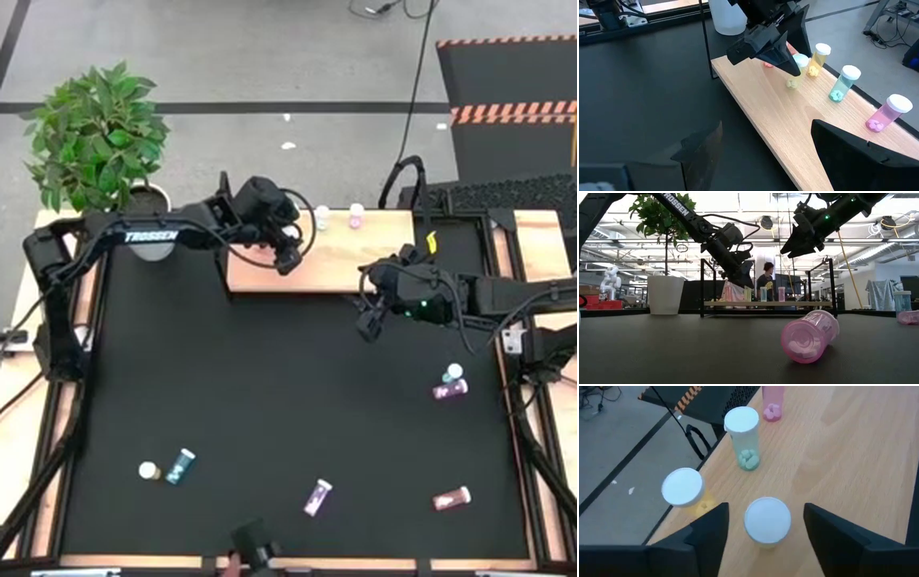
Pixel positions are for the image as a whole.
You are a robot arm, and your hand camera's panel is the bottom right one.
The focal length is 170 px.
Taken left-right from the claw, the pink bottle at column 773, row 401 is located 0.015 m right.
The along-axis distance from the fingertips to the yellow bottle at column 683, row 487 works out to 0.005 m.
In the wrist camera image, pointing straight at the yellow bottle at column 683, row 487 requires the gripper to move up.
